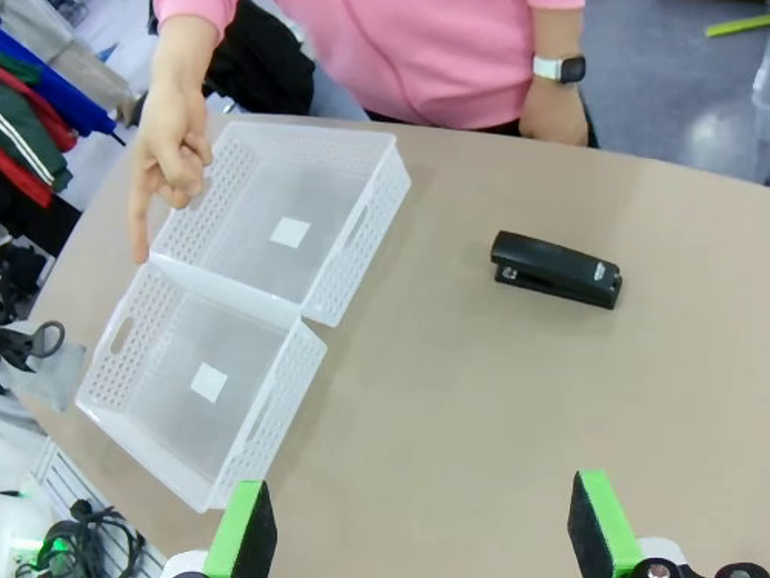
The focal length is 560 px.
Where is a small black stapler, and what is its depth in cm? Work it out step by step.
Pixel: (530, 264)
Edge pixels: (491, 254), (620, 286)
Size in pixels = √((620 − 491)² + (286 − 254)²) = 133 px
Physical size ≈ 11.6 cm
Distance = focal length × physical size ÷ size in pixels = 560 × 11.6 ÷ 133 = 48.8 cm
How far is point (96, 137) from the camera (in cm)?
295.2
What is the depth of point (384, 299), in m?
0.58
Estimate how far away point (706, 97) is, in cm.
155.0
